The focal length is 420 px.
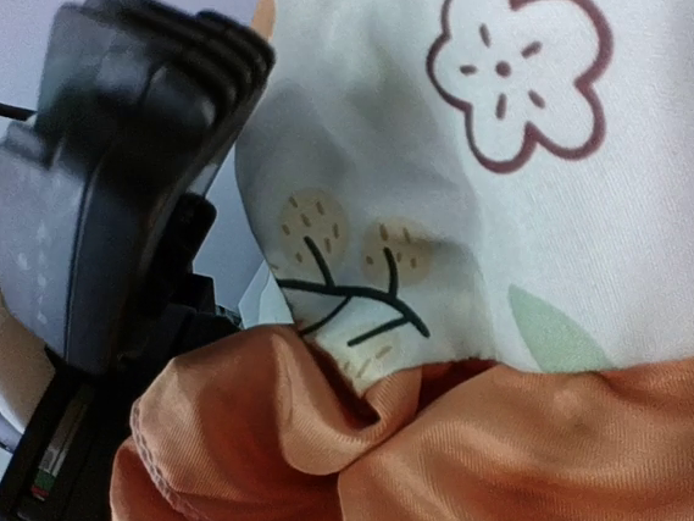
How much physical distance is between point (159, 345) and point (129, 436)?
0.03 metres

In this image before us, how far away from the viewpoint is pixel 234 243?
501 mm

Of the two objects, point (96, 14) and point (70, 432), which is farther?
point (70, 432)

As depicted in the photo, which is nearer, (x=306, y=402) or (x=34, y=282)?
(x=34, y=282)

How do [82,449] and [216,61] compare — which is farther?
[82,449]

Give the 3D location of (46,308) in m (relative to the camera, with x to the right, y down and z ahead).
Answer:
(-0.042, 0.006, 0.048)

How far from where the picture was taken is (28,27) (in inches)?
12.62

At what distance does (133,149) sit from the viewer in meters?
0.03

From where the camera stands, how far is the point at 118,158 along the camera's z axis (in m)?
0.03

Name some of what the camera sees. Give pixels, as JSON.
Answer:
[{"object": "orange ruffle", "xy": [510, 470]}]

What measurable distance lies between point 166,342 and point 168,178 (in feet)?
0.25

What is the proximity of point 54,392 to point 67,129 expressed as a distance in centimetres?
8.1

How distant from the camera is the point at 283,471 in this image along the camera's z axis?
0.249 feet

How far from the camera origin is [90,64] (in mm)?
32

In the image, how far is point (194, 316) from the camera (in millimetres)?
108

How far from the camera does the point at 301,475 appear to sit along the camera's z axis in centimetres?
7.7

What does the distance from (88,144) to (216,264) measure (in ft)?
1.64

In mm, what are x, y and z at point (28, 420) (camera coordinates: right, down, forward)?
(-75, 37, 74)
